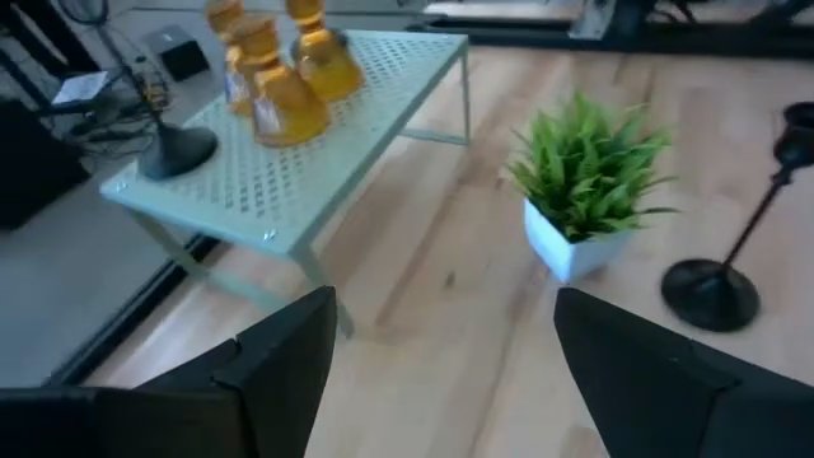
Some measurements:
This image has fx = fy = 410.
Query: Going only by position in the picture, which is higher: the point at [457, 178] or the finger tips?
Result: the point at [457, 178]
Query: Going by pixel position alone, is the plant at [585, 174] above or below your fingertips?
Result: above
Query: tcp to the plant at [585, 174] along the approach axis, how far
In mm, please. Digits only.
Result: 189
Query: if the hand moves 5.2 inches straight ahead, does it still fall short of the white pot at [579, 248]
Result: yes
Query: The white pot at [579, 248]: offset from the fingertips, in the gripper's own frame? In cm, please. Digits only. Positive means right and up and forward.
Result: 12.1, -6.6, 20.1
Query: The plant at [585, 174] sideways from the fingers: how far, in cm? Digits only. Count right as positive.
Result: 11.2
